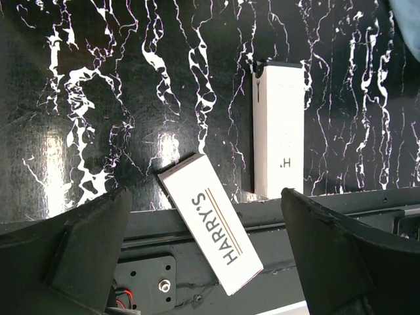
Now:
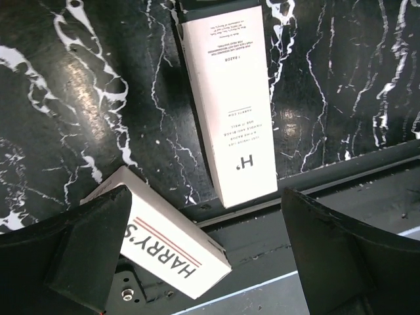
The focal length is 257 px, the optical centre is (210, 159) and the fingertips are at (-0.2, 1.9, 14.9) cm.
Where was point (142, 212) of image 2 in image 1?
[212, 184]
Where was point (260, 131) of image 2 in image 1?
[296, 142]
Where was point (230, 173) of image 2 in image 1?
[275, 168]
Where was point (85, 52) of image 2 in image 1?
[199, 72]
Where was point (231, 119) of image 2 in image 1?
[281, 129]
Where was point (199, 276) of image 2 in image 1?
[238, 266]
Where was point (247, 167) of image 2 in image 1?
[286, 167]
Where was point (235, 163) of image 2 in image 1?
[279, 162]
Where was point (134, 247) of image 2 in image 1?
[197, 217]
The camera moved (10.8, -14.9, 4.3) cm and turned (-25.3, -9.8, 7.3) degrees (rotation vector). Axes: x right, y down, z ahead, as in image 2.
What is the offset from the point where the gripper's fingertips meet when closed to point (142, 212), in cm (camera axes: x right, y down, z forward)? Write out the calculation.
In image 1: (212, 184)
Lens distortion: small
With the camera's turn undone = (212, 184) rotated by (25.3, 9.8, -7.3) degrees = (254, 63)
Shift in y = 63 - 212 = -149 px
Pixels from centre = 63 - 159 = -96 px
Depth = (focal length * move down - pixels from centre * move ahead) / shift = (257 * (-14.9) - (-96) * 4.3) / (-149) = (-3829.3 - (-412.8)) / (-149) = -3416.5 / (-149) = 22.9 cm
Right of the camera = (x - centre x) * depth / focal length = (142 - 210) * 22.9 / 257 = -6.1 cm
Down from the camera = (y - centre y) * depth / focal length = (212 - 159) * 22.9 / 257 = 4.7 cm
Offset = (right, down, depth) - fingertips = (-6.1, 4.7, 22.9) - (-0.2, 1.9, 14.9) = (-5.9, 2.8, 8.0) cm
If I closed now, would that point be between the fingertips? no
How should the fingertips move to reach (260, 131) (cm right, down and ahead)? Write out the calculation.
In image 1: (296, 142)
Lens distortion: small
With the camera's turn undone = (296, 142) rotated by (25.3, 9.8, -7.3) degrees = (356, -9)
Shift in y = -9 - 131 = -140 px
Pixels from centre = -9 - 159 = -168 px
Depth = (focal length * move down - pixels from centre * move ahead) / shift = (257 * (-14.9) - (-168) * 4.3) / (-140) = (-3829.3 - (-722.4)) / (-140) = -3106.9 / (-140) = 22.2 cm
Right of the camera = (x - centre x) * depth / focal length = (260 - 210) * 22.2 / 257 = 4.3 cm
Down from the camera = (y - centre y) * depth / focal length = (131 - 159) * 22.2 / 257 = -2.4 cm
Offset = (right, down, depth) - fingertips = (4.3, -2.4, 22.2) - (-0.2, 1.9, 14.9) = (4.5, -4.3, 7.3) cm
If I closed now, would that point be between the fingertips? no
